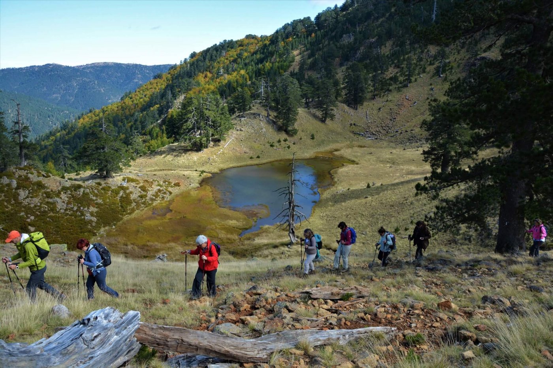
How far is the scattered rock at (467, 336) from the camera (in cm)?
489.1
